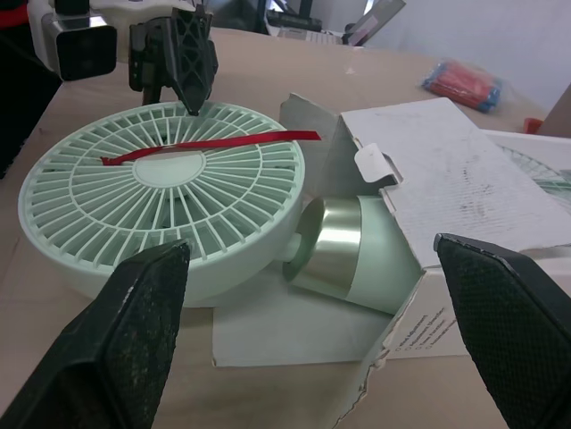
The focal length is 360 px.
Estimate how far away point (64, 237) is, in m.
0.149
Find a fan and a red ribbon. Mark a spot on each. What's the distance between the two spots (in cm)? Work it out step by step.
Fan: at (230, 200), depth ≈ 16.8 cm
Red ribbon: at (274, 136), depth ≈ 19.9 cm
Offset in the image plane ≈ 4.2 cm
Depth offset = 19.9 − 16.8 = 3.1 cm
Straight-line distance = √(offset in the image plane² + depth offset²) = √(4.2² + 3.1²) = 5.2 cm
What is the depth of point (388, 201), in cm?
18.0
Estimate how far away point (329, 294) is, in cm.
20.9
